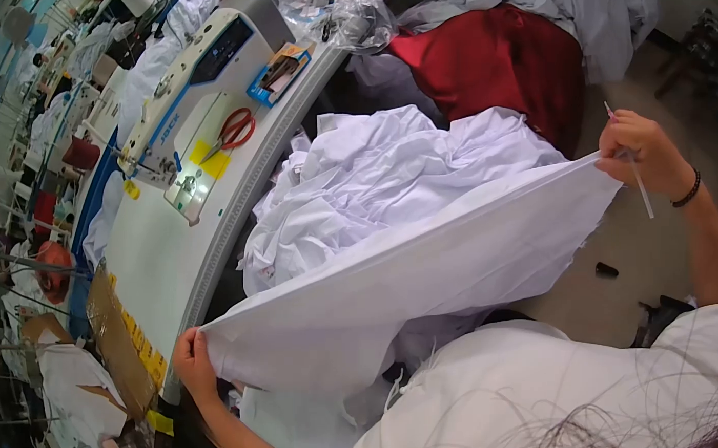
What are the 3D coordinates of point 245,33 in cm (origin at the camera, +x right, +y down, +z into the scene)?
(-27.7, -42.2, 59.2)

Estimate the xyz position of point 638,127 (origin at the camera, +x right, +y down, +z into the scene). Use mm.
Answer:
(247, -87, 189)

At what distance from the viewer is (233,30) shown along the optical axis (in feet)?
1.853

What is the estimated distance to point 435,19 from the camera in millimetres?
833

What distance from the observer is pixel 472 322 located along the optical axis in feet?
2.172

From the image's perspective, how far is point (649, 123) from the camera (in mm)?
186

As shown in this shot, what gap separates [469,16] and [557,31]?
0.275m

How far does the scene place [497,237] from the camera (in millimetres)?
362

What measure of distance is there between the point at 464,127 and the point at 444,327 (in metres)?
0.501

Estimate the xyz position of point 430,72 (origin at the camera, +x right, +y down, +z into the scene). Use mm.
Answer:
(196, -438, 819)

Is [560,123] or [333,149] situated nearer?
[333,149]

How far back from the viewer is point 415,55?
33.01 inches

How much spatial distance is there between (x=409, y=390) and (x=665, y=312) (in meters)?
1.210

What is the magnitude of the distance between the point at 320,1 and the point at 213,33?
0.380m

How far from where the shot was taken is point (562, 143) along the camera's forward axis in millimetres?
847

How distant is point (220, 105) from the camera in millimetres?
767

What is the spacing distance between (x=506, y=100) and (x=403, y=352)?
0.689 meters

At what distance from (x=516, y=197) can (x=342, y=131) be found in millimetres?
472

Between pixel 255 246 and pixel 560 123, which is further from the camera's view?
pixel 560 123

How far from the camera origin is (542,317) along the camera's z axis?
1071 millimetres
